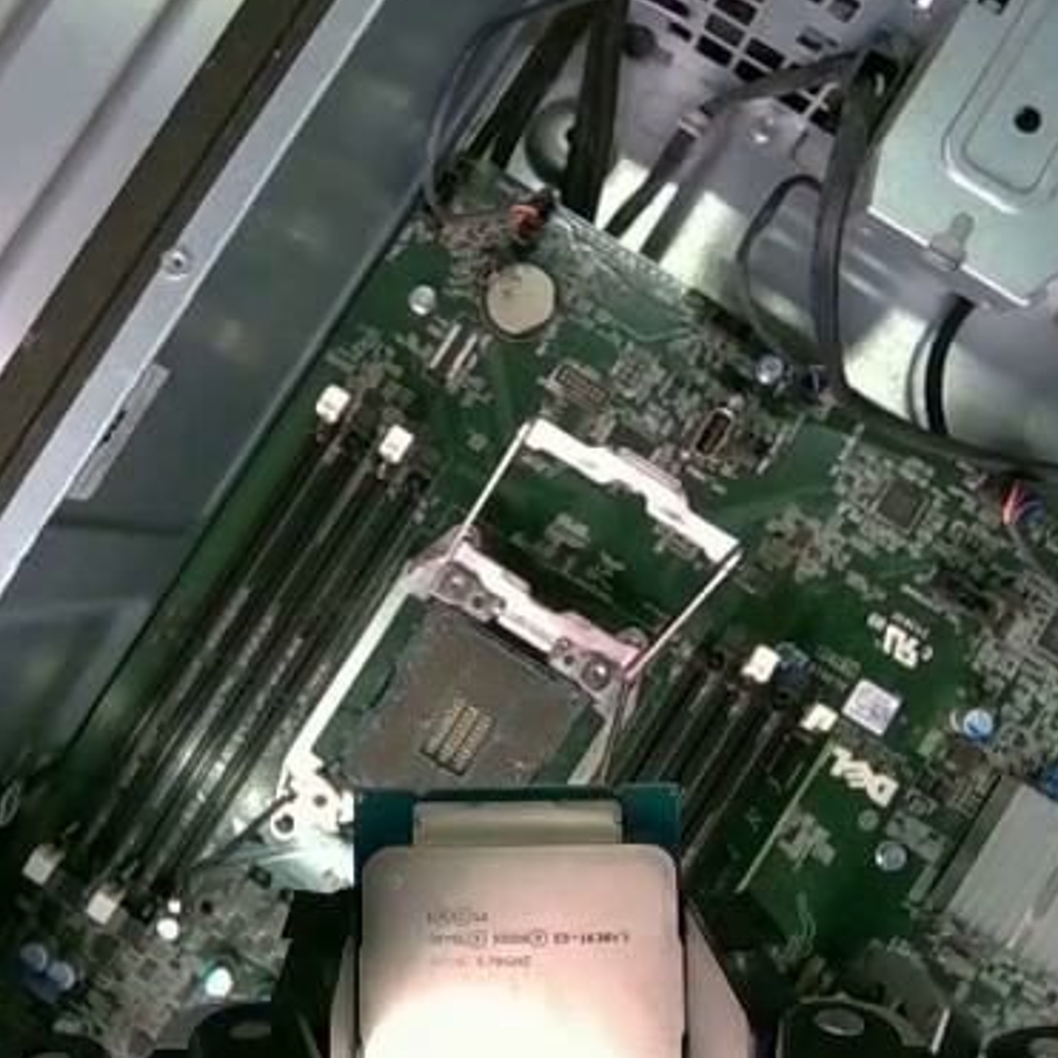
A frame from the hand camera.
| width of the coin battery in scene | 2.1 cm |
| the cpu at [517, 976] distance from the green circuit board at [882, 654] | 20.8 cm |
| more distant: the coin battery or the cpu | the coin battery |
